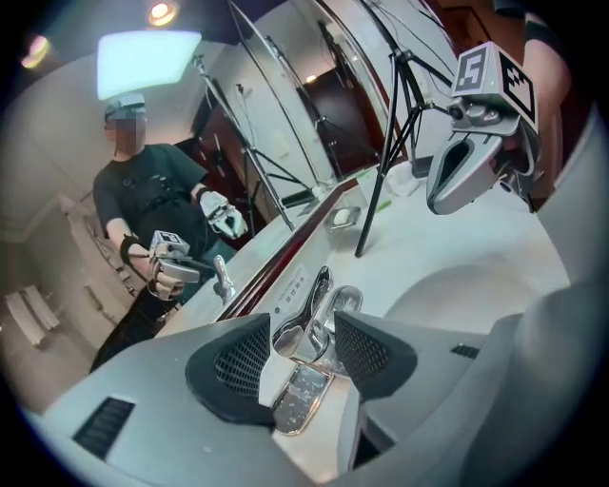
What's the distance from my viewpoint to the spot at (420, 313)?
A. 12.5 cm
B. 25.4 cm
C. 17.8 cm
C
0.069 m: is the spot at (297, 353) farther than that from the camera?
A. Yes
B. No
A
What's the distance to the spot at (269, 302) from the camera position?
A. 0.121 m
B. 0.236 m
B
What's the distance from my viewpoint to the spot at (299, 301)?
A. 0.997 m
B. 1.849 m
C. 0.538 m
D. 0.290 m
D
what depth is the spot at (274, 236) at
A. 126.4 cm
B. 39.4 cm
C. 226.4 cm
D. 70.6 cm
D
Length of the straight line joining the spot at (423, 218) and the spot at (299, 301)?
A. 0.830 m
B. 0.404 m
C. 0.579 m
B
